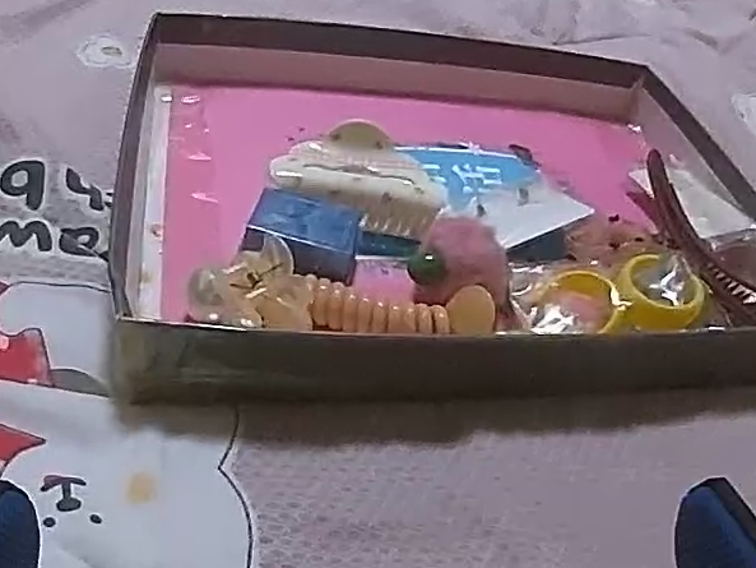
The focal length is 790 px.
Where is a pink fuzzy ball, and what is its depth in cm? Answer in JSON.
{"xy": [463, 254], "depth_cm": 29.4}
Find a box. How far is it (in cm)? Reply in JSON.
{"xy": [222, 82], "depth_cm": 41.8}
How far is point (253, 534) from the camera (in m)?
0.223
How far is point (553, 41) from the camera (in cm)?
53.2
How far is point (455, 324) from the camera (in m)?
0.284
